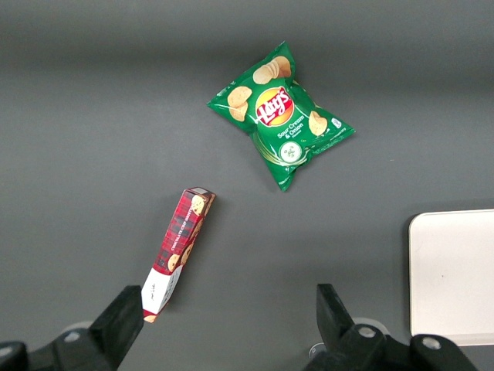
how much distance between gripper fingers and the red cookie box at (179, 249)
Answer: 0.350 m.
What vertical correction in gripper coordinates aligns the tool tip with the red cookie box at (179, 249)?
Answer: Down: 0.100 m.
